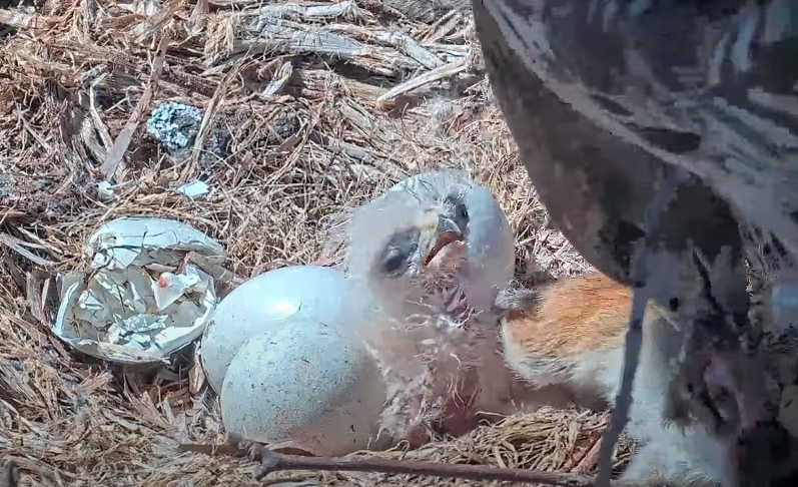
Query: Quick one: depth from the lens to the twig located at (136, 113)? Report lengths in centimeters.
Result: 53.8
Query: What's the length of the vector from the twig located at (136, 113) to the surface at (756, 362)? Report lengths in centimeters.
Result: 32.6
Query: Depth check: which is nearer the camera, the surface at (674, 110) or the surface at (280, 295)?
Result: surface at (674, 110)
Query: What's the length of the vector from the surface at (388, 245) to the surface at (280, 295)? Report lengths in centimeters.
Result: 4.3
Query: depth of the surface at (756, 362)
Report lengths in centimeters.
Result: 27.9
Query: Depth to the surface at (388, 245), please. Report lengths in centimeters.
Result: 42.1
